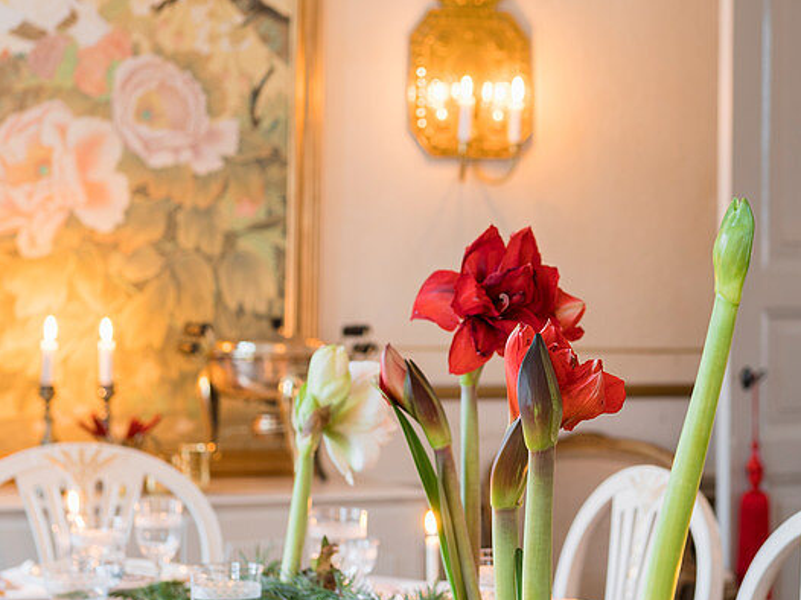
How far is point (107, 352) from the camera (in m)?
3.47
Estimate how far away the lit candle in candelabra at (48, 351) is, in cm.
350.6
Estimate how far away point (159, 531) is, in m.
2.42
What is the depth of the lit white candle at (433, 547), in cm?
248.8
